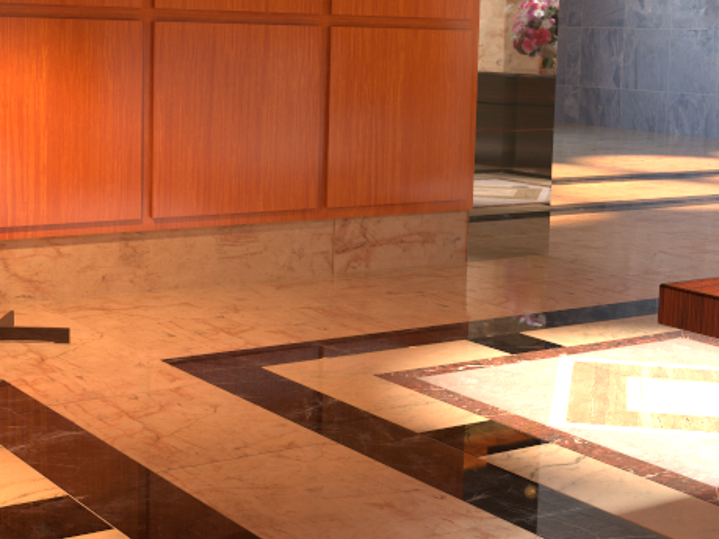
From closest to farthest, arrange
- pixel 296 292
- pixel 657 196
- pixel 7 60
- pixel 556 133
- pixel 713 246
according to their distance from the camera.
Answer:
1. pixel 7 60
2. pixel 296 292
3. pixel 713 246
4. pixel 657 196
5. pixel 556 133

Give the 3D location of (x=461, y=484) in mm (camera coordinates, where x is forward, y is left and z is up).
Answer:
(3220, -234, -493)

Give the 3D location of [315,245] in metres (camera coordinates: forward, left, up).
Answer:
(5.84, 0.18, 0.10)

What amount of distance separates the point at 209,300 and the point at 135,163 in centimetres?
59

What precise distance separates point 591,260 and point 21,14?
2.87 metres

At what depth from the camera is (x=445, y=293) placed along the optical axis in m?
5.53

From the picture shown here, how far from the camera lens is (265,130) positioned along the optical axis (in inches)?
219

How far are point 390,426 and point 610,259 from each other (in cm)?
306

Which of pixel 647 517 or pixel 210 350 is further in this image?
pixel 210 350

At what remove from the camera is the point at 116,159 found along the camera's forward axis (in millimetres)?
5209

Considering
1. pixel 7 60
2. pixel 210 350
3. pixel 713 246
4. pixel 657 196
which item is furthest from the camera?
pixel 657 196

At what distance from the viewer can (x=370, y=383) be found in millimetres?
4111

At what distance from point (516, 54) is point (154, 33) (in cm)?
184

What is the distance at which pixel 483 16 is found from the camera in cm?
615

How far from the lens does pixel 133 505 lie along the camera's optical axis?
3.03 meters

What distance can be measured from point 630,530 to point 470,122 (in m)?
3.44

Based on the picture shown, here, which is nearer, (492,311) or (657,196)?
(492,311)

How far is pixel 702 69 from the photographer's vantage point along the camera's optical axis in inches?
580

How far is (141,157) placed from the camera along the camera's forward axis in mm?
5289

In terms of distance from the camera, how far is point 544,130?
6.45m

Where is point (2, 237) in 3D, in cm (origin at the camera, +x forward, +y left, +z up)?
(503, 129, 12)

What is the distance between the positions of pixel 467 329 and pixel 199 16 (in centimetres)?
162

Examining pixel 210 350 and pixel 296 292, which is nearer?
pixel 210 350
